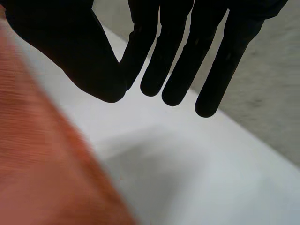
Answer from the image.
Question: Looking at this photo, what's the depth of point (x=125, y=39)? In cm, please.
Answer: 66.9

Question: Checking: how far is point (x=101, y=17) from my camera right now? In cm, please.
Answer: 73.3

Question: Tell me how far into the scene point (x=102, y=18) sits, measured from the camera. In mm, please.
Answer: 725

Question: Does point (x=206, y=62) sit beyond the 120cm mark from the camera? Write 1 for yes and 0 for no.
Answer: 0

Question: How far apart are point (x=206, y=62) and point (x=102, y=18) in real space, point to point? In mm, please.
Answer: 457

